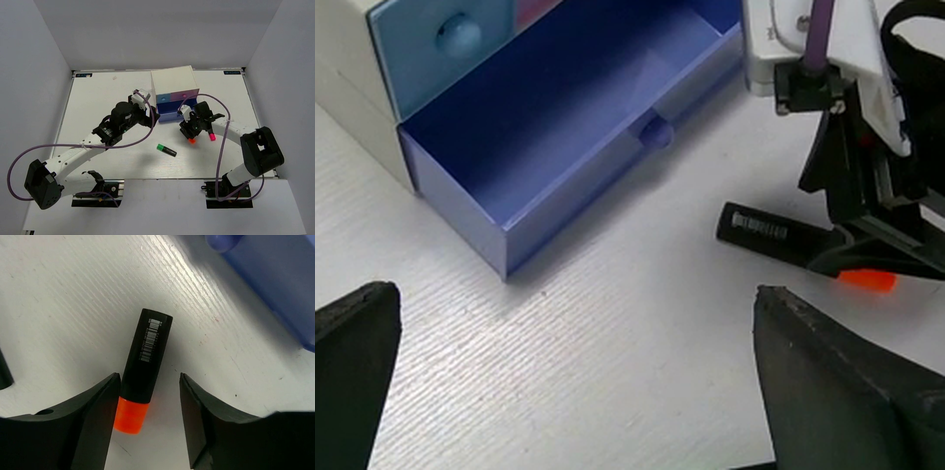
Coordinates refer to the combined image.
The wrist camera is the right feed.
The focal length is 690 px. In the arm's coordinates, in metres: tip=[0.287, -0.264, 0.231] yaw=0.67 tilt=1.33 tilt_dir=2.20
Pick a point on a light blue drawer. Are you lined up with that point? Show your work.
Light blue drawer: at (451, 26)
Spot straight below the gripper: (525, 436)
Error right in the image ≈ -0.045 m
Error up in the image ≈ 0.146 m
Image right, in the arm's axes = (cos(yaw), sin(yaw)) = (cos(0.67), sin(0.67)) = (0.784, 0.621)
Image up, in the arm's axes = (-sin(yaw), cos(yaw)) = (-0.621, 0.784)
Move = error right × image right + error up × image up = -0.045 × (0.784, 0.621) + 0.146 × (-0.621, 0.784) = (-0.126, 0.087) m
Goal = tip + move = (0.287, -0.264) + (-0.126, 0.087) = (0.161, -0.177) m
Distance to move = √((-0.126)² + 0.087²) = 0.153 m
Lined up (within 0.02 m)? 0.153 ≥ 0.02, so no
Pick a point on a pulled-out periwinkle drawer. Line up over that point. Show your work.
Pulled-out periwinkle drawer: at (574, 98)
Spot straight below the gripper: (525, 436)
Error right in the image ≈ 0.020 m
Error up in the image ≈ 0.201 m
Image right, in the arm's axes = (cos(yaw), sin(yaw)) = (cos(0.67), sin(0.67)) = (0.784, 0.621)
Image up, in the arm's axes = (-sin(yaw), cos(yaw)) = (-0.621, 0.784)
Move = error right × image right + error up × image up = 0.020 × (0.784, 0.621) + 0.201 × (-0.621, 0.784) = (-0.109, 0.170) m
Goal = tip + move = (0.287, -0.264) + (-0.109, 0.170) = (0.178, -0.094) m
Distance to move = √((-0.109)² + 0.170²) = 0.202 m
Lined up before moving (within 0.02 m)? 0.202 ≥ 0.02, so no
